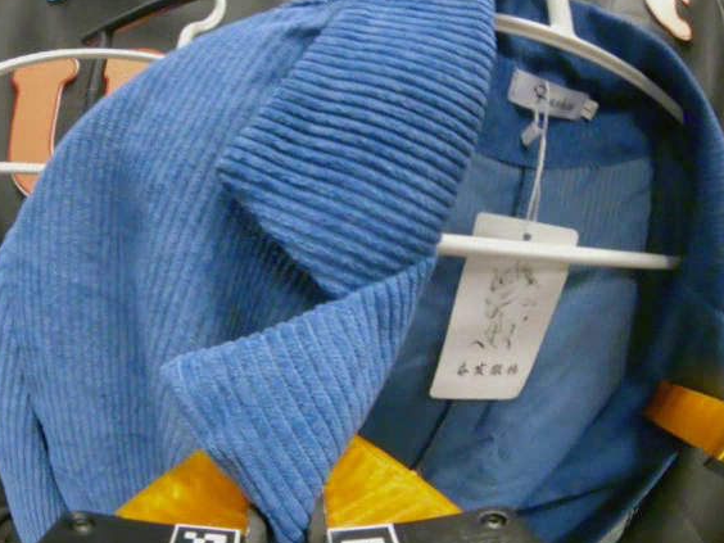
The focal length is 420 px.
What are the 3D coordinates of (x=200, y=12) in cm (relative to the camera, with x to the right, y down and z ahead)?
(-21.6, -42.6, 44.6)

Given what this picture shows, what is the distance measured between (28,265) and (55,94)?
592 millimetres

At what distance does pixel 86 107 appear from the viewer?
0.28 meters

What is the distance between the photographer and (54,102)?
1.464 ft

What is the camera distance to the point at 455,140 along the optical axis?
8.5 cm

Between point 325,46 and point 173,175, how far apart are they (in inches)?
2.07

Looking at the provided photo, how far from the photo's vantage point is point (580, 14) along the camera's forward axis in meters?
0.12

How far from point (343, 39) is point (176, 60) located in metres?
0.05

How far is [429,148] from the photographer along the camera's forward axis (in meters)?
0.09

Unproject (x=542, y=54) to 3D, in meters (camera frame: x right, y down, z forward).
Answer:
(0.070, -0.086, 0.120)

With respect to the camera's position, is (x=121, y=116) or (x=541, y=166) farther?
(x=541, y=166)

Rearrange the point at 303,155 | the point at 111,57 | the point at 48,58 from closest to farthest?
the point at 303,155
the point at 48,58
the point at 111,57

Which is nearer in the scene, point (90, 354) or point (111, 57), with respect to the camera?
point (90, 354)

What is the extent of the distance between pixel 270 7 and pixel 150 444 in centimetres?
60.1

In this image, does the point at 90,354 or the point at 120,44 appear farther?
the point at 120,44

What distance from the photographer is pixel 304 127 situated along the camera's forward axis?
0.276ft

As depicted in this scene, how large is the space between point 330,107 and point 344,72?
11mm

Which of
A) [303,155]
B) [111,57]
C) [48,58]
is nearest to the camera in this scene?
[303,155]

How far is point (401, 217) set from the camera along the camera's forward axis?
8.7cm

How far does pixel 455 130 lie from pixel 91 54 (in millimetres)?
208

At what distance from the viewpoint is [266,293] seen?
102 mm

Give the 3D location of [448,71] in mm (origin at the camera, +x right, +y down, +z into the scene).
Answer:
(22, -50, 82)

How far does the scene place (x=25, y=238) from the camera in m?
0.09
